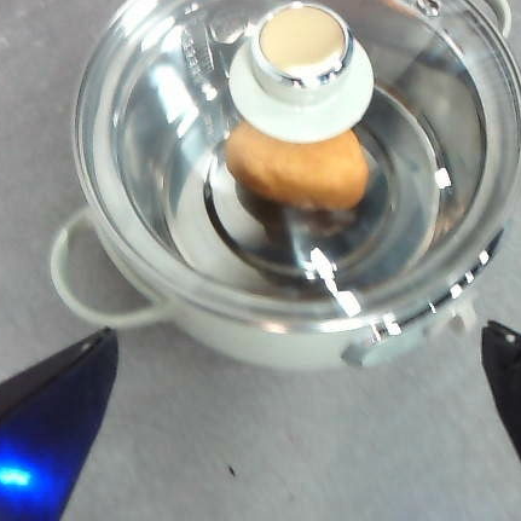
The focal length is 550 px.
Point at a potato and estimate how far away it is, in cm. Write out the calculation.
Pixel: (299, 168)
Opposite edges: (226, 161), (369, 172)
Apparent size = sqrt((369 - 226)^2 + (172 - 161)^2) = 143 px
Real size: about 8.8 cm
Depth = focal length * real size / apparent size = 550 * 8.8 / 143 = 33.8 cm
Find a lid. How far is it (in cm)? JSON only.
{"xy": [304, 140], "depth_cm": 26.7}
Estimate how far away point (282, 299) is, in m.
0.266
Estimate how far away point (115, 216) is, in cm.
27.7
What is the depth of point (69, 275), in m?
0.413
